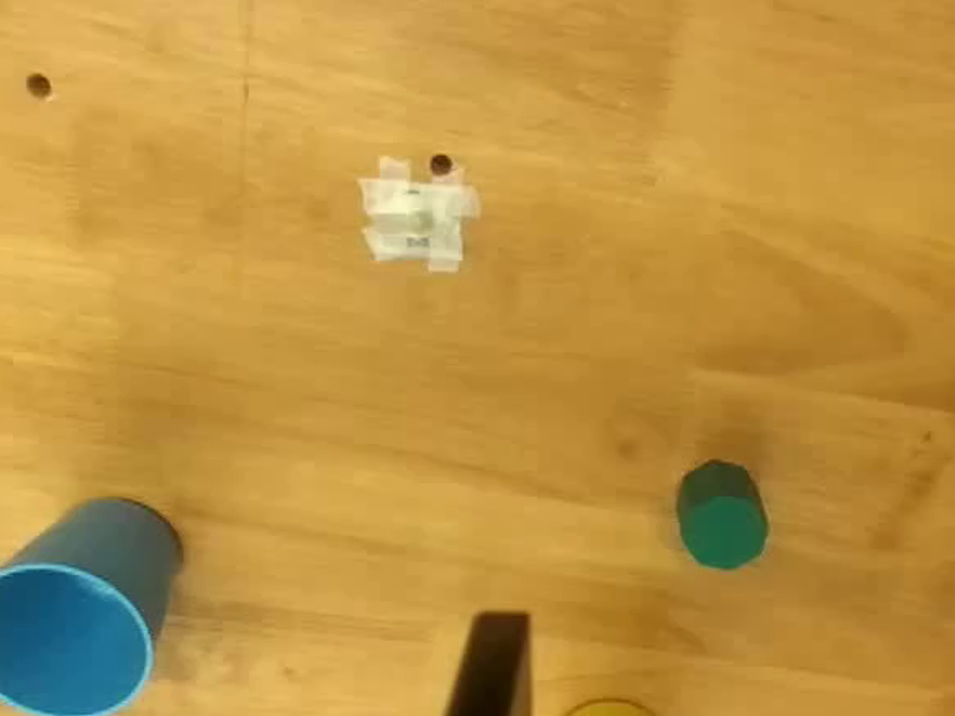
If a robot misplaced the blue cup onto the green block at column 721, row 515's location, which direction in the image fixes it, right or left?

left

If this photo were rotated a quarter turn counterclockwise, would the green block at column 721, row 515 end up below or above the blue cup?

above

